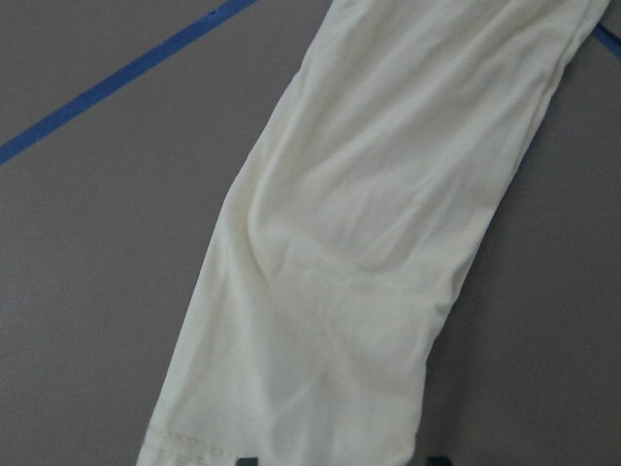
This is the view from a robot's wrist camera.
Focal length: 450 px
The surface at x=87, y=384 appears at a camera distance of 7 in.
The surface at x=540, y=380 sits 7 in from the camera.
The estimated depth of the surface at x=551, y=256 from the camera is 7 in.
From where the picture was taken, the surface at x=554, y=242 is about 7 in away.
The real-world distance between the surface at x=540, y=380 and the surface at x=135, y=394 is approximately 6 in.
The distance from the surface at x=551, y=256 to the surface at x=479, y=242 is 1 in.
